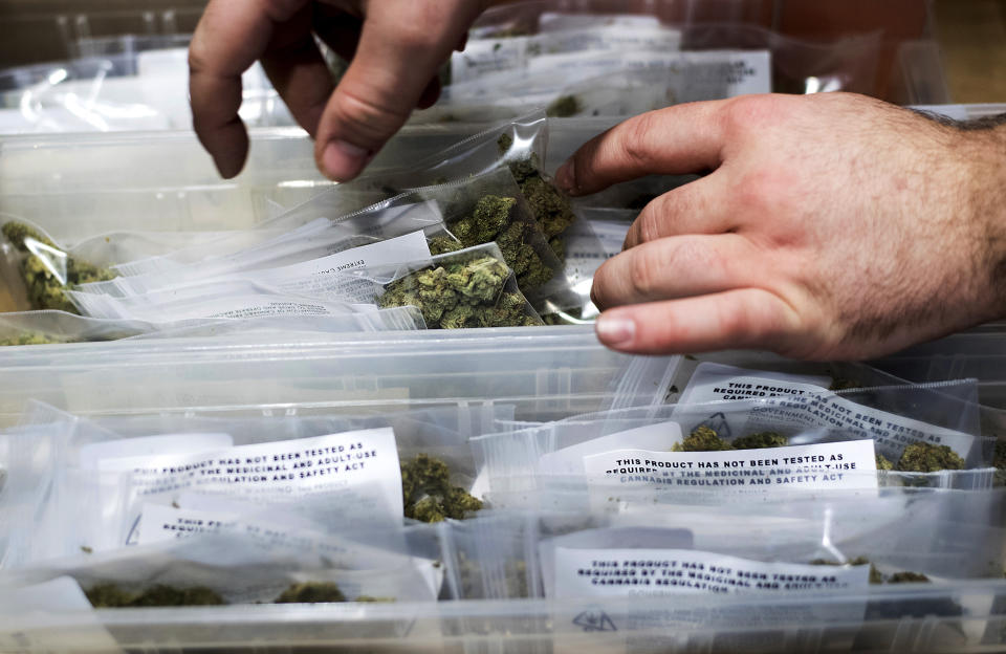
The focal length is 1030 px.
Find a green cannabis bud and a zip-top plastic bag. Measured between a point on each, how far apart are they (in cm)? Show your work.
Green cannabis bud: pixel (461, 295), depth: about 31.2 cm
Zip-top plastic bag: pixel (745, 449), depth: about 28.8 cm
Difference across the image: about 9.2 cm
Depth difference = 31.2 - 28.8 = 2.4 cm
Total distance = sqrt(difference across the image^2 + depth difference^2) = sqrt(9.2^2 + 2.4^2) = 9.5 cm
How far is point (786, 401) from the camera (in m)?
0.293
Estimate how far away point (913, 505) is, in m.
0.270
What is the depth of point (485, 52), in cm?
43.0
